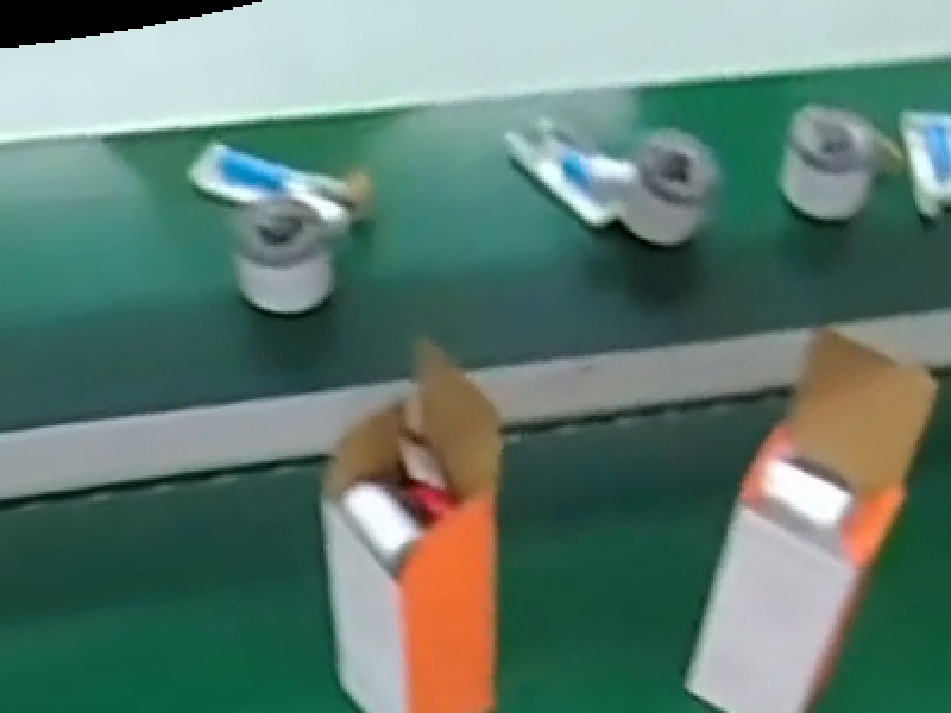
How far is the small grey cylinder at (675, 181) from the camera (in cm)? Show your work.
Edge pixels: (669, 128), (669, 247)
True size ≈ 8.2 cm
Size in the image = 247 - 128 = 119 px
Focal length ≈ 1450 px
Depth = focal length · true size / size in the image = 1450 · 8.2 / 119 = 99.9 cm
